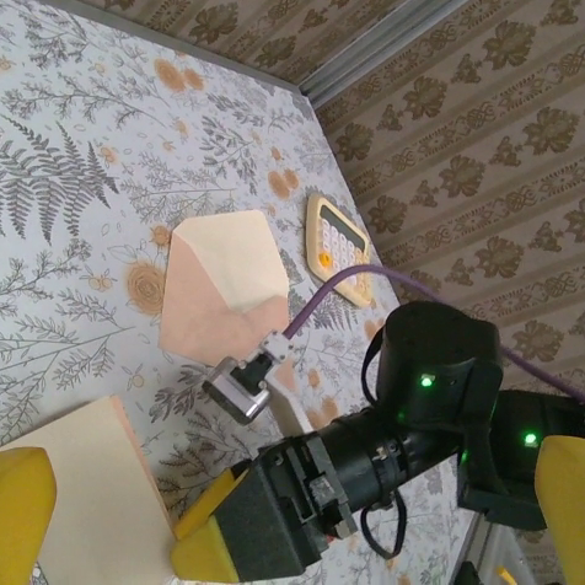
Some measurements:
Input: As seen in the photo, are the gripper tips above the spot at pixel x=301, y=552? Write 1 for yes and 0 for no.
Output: 1
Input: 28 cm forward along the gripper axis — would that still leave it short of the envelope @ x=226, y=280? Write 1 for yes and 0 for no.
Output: 1
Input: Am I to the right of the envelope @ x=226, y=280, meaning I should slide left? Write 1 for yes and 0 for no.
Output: 1
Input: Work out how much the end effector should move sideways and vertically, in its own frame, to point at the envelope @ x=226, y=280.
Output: left by 5.6 cm; down by 12.2 cm
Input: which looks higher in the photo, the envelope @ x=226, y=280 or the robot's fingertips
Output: the envelope @ x=226, y=280
